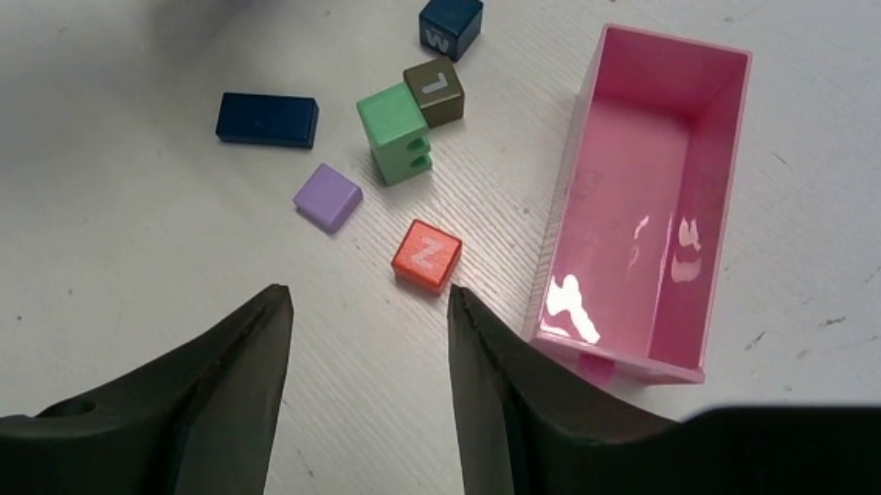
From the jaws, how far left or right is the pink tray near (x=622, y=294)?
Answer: From here, 13.4cm to the right.
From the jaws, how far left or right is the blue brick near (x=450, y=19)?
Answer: From here, 3.8cm to the right.
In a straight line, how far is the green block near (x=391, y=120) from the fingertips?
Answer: I estimate 18.6cm.
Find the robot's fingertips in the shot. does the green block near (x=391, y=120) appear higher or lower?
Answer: In the shot, the green block near (x=391, y=120) appears higher than the robot's fingertips.
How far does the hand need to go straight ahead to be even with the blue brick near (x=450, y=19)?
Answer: That'd be 25.1cm.
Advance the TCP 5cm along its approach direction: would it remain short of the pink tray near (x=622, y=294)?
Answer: yes
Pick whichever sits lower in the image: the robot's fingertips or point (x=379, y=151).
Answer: The robot's fingertips are lower in the image.
